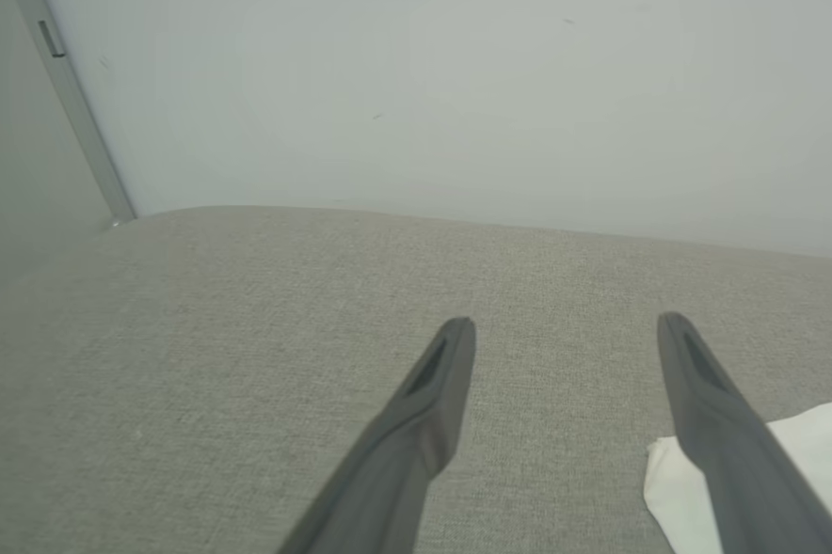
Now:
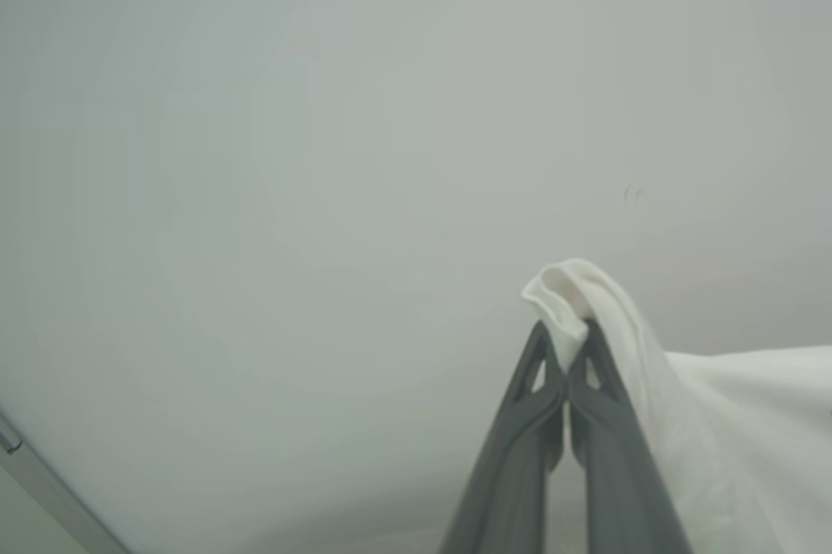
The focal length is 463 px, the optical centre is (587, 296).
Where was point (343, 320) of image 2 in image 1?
[356, 2]
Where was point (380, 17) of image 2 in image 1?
out of view
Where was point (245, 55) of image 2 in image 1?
out of view
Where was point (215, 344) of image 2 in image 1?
[230, 5]
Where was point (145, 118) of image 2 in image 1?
out of view
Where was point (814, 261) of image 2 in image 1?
[823, 45]
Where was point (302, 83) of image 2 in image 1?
out of view
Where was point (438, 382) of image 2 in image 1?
[436, 97]
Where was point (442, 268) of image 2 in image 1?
out of view
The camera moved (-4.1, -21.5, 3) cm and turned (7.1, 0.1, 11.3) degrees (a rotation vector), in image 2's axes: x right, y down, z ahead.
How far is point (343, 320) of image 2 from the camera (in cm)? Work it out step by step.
Same point in image 1: (356, 2)
Lens distortion: too large to triangulate
Depth by eye: about 46.2 cm
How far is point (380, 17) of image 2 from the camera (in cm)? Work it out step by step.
Same point in image 1: out of view, so can't triangulate
Depth by eye: about 35.9 cm
